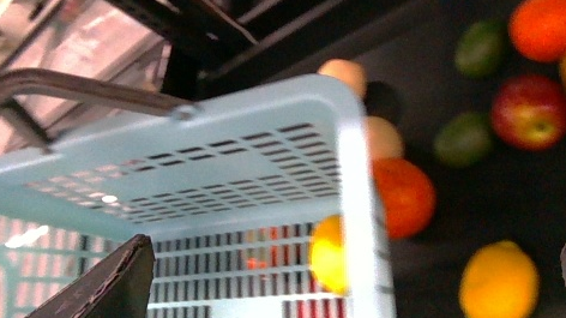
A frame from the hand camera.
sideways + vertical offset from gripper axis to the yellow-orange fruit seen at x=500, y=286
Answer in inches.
right by 6.5 inches / down by 10.6 inches
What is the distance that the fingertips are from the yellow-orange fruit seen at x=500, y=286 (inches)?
15.9 inches
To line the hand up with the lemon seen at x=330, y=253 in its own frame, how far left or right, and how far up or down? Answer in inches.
right by 0.2 inches / down by 9.4 inches
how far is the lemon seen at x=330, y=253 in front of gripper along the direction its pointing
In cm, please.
26.1 centimetres
